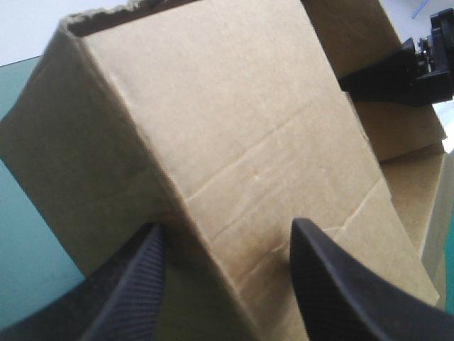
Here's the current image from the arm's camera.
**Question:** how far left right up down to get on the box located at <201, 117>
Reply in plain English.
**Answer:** 9 mm to the left and 41 mm up, roughly.

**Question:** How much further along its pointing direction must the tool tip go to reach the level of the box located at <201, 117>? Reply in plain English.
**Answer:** Something like 15 mm.

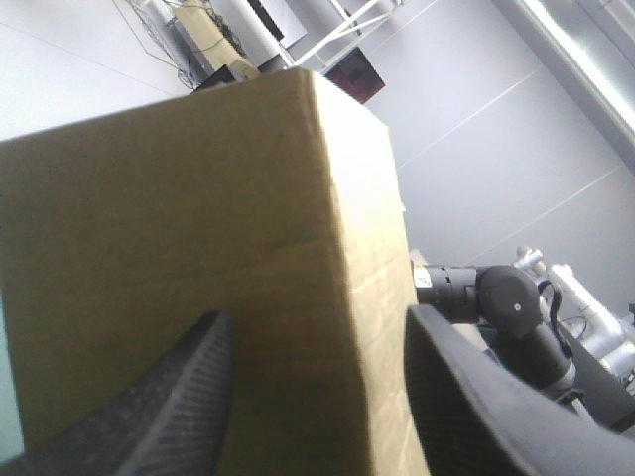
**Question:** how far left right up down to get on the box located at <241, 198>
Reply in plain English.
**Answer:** 19 mm to the left and 34 mm up, roughly.

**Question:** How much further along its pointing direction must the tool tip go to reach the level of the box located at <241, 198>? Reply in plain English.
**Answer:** Something like 9 mm.

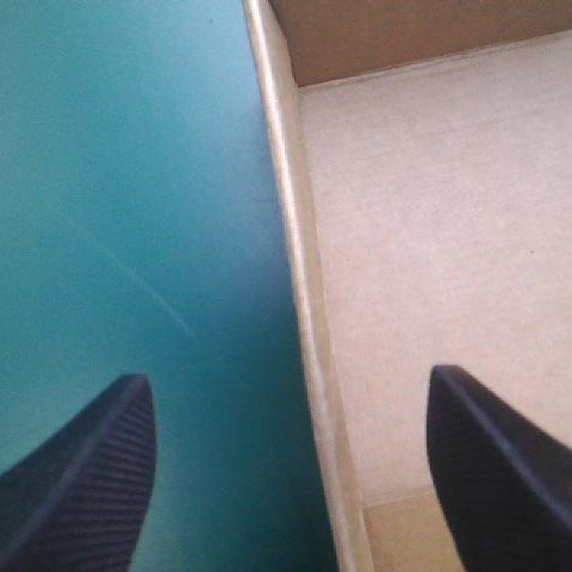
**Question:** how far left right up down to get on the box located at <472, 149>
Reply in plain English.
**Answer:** 77 mm to the right and 27 mm up, roughly.

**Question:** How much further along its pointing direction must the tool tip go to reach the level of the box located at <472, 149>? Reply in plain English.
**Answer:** Something like 142 mm.

